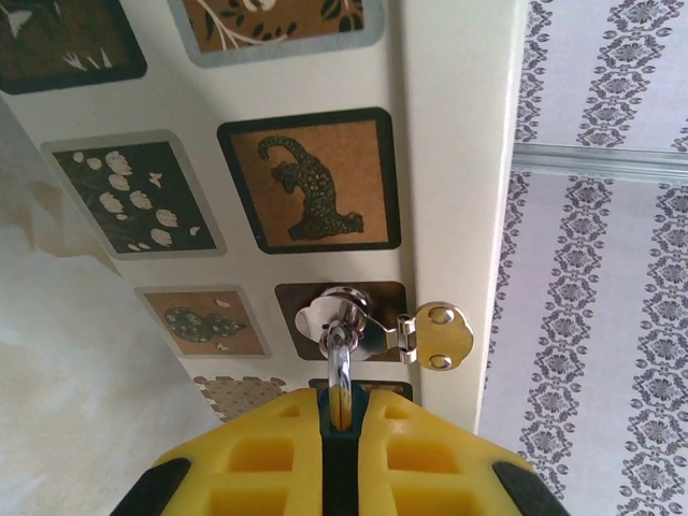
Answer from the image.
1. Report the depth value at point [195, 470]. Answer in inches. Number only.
2.4
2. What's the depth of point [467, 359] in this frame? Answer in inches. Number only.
3.8
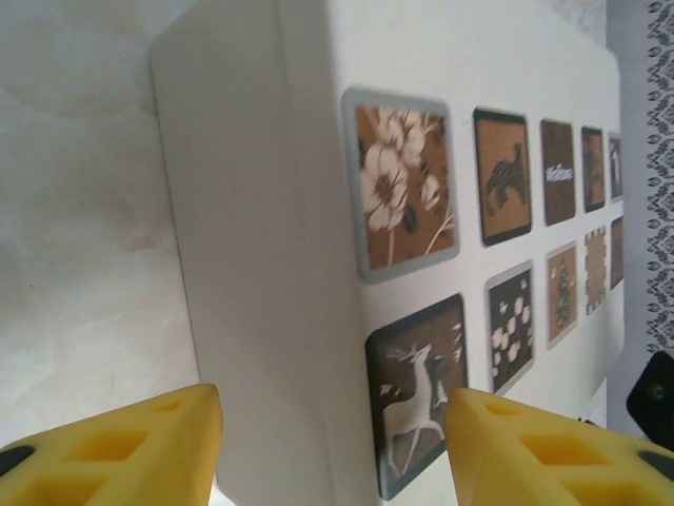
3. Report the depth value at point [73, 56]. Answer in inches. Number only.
4.7
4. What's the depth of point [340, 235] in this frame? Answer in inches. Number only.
3.3
